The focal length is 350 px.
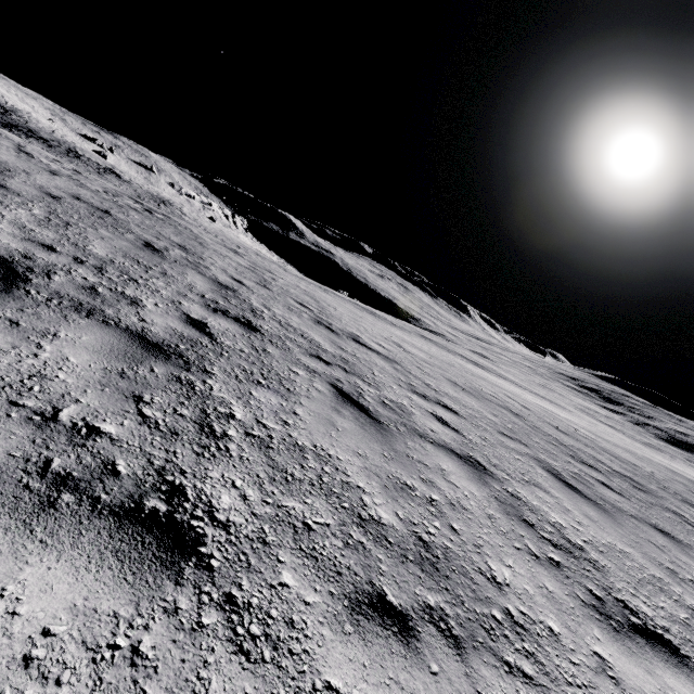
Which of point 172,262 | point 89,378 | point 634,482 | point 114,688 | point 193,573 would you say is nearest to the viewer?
point 114,688

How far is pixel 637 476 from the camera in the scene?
30.9 feet

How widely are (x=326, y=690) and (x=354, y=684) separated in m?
0.14

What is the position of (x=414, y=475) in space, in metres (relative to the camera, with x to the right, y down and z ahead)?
(0.71, 1.35, 3.65)

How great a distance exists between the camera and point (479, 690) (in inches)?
71.6

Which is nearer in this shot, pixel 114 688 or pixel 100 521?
pixel 114 688

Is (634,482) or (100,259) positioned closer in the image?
(100,259)

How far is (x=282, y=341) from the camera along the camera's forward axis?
18.9 ft

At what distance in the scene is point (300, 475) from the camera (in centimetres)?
279

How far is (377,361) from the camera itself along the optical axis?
25.2ft

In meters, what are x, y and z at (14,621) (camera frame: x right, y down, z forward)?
(-1.20, 0.99, 1.25)

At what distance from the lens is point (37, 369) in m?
2.50

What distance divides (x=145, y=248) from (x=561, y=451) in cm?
1007

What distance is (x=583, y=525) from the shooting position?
456cm

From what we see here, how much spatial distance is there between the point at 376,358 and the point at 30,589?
6890mm

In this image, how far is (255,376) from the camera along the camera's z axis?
405 centimetres

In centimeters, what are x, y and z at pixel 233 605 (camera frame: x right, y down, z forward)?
(-54, 123, 165)

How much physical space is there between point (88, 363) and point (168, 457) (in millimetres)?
1210

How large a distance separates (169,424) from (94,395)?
1.84 ft

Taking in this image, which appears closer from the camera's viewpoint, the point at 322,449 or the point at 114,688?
the point at 114,688

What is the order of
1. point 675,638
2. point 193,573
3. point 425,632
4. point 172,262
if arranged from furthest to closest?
point 172,262
point 675,638
point 425,632
point 193,573

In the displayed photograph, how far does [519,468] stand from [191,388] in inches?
196

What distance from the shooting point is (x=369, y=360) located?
24.3ft
